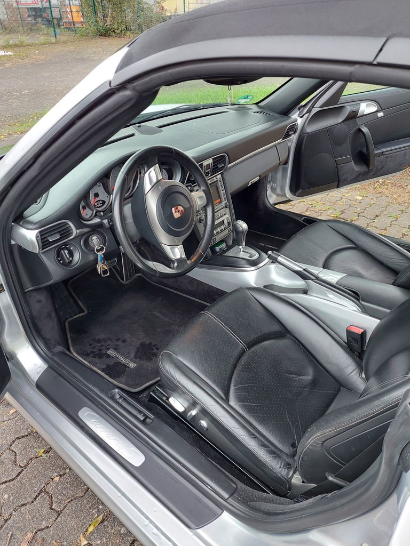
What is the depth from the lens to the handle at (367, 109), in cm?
213.7
